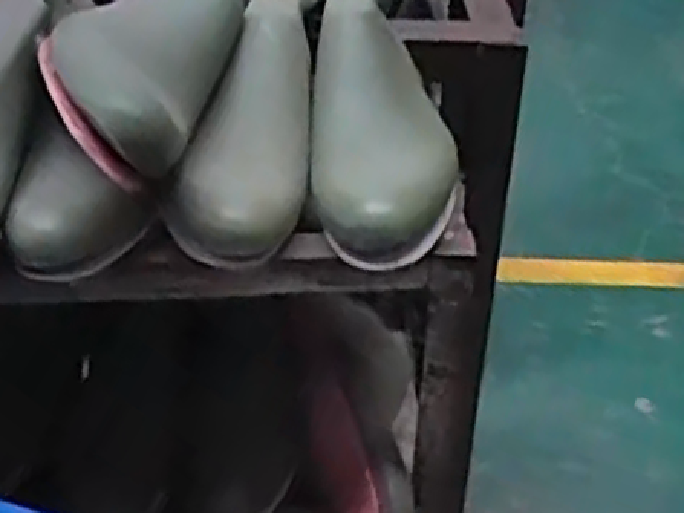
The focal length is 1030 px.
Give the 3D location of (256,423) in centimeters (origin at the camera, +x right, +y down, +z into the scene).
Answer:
(-6.3, 12.3, 75.4)

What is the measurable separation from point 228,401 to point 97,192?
24.4cm

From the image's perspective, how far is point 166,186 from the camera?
1.890ft

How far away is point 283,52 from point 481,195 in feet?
0.95

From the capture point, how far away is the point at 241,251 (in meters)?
0.57

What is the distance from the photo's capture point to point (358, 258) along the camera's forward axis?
1.939 feet

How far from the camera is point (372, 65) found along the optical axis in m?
0.69

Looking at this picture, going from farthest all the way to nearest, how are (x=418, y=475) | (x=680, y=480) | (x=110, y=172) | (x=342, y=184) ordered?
(x=680, y=480)
(x=418, y=475)
(x=342, y=184)
(x=110, y=172)

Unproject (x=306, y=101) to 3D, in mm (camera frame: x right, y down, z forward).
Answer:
(-22, -98, 656)

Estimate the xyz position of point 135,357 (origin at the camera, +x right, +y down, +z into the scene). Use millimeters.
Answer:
(-150, 73, 748)

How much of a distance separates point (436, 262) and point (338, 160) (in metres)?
0.09

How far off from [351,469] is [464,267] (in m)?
0.18

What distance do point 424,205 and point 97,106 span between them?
19.2 cm

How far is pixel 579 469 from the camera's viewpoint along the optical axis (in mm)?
1988

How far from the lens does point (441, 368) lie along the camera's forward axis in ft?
2.19

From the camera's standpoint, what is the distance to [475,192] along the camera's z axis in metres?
0.91

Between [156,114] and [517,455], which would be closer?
[156,114]

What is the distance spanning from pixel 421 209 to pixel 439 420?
0.556ft

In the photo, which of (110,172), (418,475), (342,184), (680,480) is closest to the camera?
(110,172)

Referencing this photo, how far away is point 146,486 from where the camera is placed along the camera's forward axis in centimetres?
77.6

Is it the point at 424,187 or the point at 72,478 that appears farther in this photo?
the point at 72,478

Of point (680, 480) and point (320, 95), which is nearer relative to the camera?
point (320, 95)

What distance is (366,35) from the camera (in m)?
0.69
